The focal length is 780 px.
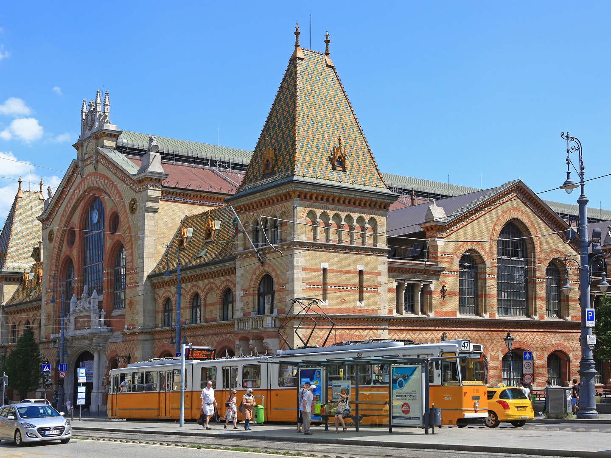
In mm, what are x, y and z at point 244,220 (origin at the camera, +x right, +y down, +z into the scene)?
(-3393, -461, 43654)

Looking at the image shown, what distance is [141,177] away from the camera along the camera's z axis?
52854 mm

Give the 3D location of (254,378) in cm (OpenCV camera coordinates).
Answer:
(-220, 641, 3370)

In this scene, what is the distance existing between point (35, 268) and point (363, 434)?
5787 centimetres

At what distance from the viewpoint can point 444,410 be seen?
27334 millimetres

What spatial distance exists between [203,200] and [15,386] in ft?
78.6

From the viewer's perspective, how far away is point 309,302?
127 ft

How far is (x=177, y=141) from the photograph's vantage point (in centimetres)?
6645

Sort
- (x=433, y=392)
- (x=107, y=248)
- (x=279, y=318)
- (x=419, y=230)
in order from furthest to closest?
(x=107, y=248)
(x=419, y=230)
(x=279, y=318)
(x=433, y=392)

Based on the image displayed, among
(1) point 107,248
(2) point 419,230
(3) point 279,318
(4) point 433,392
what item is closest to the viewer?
(4) point 433,392

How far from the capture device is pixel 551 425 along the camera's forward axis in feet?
96.9

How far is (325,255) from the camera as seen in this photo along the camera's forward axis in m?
39.9

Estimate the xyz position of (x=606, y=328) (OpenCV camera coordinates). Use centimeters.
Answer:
(1781, 585, 4650)

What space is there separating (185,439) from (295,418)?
5.28 metres

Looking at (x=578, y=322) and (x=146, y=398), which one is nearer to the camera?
(x=146, y=398)

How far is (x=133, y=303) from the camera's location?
53192 millimetres

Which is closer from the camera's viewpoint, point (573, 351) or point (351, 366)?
point (351, 366)

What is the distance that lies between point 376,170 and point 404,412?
758 inches

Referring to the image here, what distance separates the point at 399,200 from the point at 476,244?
19.1m

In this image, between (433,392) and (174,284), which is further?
(174,284)

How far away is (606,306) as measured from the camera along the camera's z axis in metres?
46.8

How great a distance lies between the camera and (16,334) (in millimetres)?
73841

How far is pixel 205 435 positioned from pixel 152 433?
3791 mm
